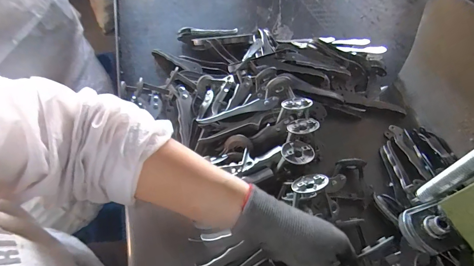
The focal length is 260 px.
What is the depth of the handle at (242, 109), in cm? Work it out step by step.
Edges: (195, 120), (279, 100)
Real span ≈ 13.2 cm
Span in pixels = √((279 - 195)² + (120 - 100)²) = 86 px
Distance = focal length · real span / span in pixels = 260 · 13.2 / 86 = 39.9 cm
